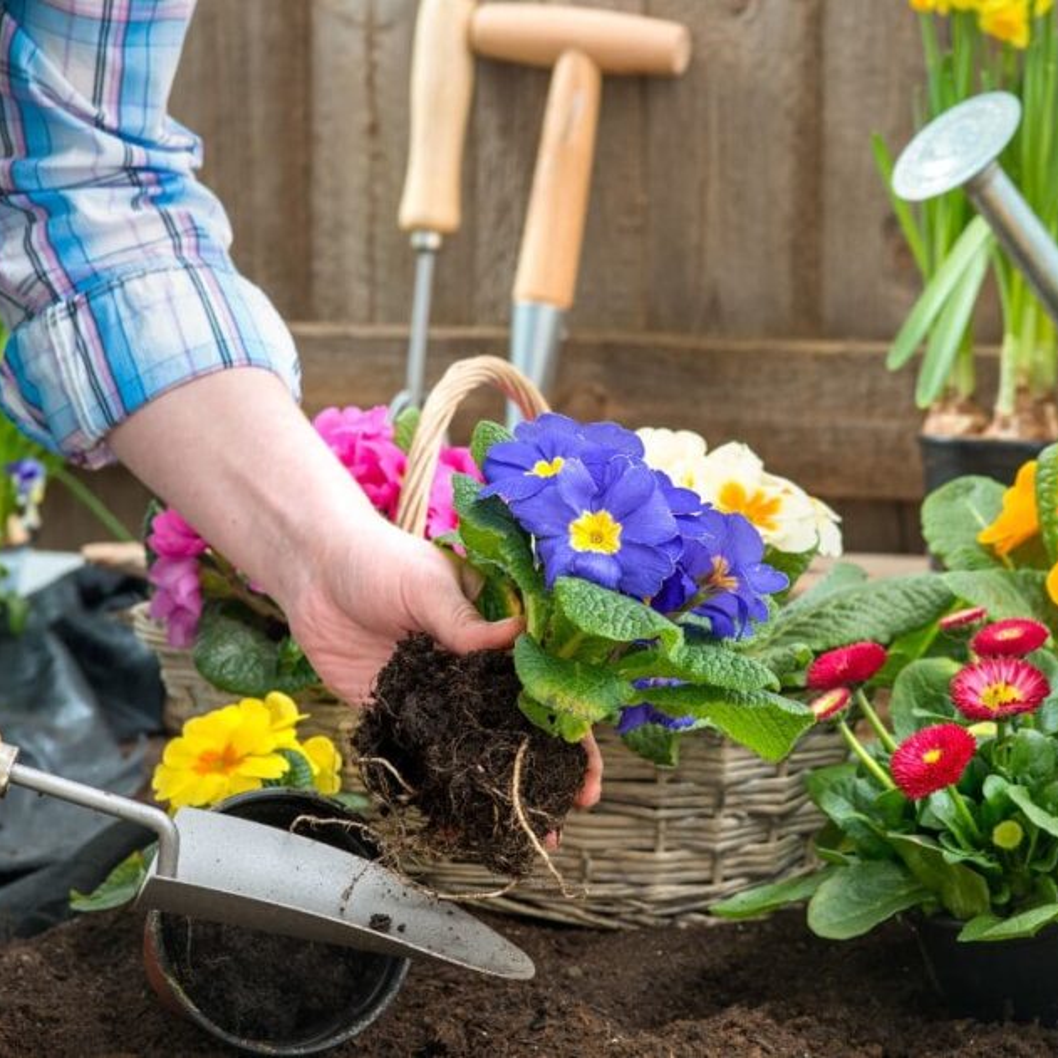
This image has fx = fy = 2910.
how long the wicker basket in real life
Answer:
0.3 metres
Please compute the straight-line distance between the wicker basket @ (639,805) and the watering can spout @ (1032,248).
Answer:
0.4 metres
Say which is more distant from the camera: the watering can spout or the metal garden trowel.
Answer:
the watering can spout
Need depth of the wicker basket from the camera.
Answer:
1.4 metres
